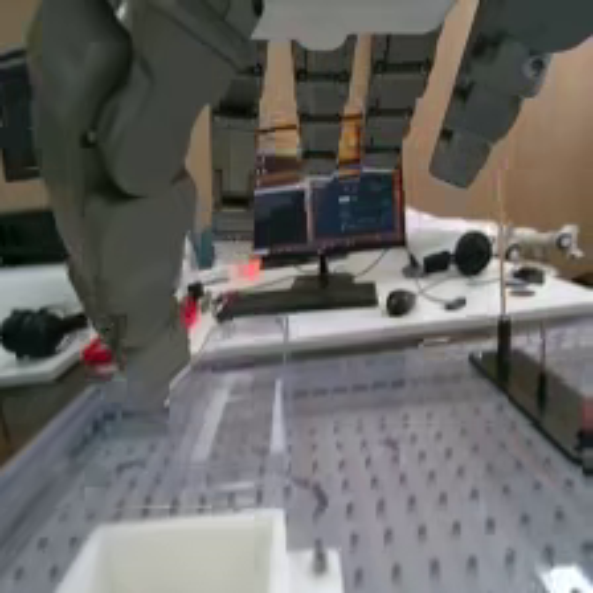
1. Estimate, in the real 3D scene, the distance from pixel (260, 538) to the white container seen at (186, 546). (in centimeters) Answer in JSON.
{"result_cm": 4.1}
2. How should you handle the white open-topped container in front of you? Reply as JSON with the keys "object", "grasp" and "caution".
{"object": "white open-topped container", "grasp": "pinch one of the side walls near the rim", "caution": "keep it level and avoid squeezing the wall too hard"}
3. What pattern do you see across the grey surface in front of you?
It has a regular grid of small dark dots that look like holes.
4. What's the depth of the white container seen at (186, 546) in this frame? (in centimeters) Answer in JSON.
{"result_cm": 19.3}
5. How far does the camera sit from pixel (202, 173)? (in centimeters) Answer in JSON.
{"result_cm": 268.2}
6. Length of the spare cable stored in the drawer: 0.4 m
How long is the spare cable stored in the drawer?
0.4 m
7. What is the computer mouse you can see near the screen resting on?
the white desk
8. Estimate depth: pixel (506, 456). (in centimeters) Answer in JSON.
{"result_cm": 31.0}
